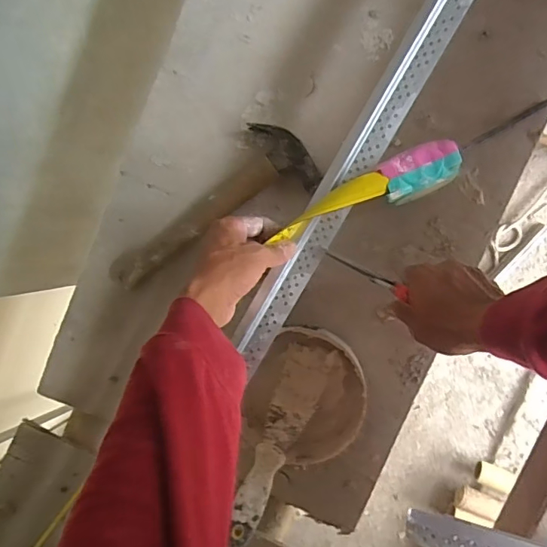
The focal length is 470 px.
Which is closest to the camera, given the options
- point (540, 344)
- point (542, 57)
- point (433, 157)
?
point (540, 344)

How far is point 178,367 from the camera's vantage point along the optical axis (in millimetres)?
310

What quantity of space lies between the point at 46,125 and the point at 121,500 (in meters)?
0.554

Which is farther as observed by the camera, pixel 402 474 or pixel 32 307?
pixel 402 474

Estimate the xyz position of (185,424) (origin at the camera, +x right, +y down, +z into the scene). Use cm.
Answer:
(-5.4, 9.3, 28.9)

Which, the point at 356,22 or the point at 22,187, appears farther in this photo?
the point at 22,187

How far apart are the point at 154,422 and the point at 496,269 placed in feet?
5.701

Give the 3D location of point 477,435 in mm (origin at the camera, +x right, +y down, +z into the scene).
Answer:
(767, 609, 1773)

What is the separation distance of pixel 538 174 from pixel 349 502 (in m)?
1.652

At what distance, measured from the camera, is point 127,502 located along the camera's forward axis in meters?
0.248

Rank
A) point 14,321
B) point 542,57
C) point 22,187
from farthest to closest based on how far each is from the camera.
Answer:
point 14,321, point 22,187, point 542,57

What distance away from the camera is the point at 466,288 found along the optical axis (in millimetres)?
378

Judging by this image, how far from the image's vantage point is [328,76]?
1.691 feet

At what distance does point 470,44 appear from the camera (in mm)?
491

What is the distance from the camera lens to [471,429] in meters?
1.784

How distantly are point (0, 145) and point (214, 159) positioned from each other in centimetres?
27.5

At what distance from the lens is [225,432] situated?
0.325m

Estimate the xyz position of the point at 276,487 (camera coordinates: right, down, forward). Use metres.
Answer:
(0.004, 0.252, 0.554)

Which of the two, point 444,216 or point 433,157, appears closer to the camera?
point 433,157

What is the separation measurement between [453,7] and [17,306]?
3.273 ft

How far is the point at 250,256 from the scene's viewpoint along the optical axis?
0.396 metres

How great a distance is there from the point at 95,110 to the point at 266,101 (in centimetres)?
34.8

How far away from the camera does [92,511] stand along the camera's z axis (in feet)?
0.804
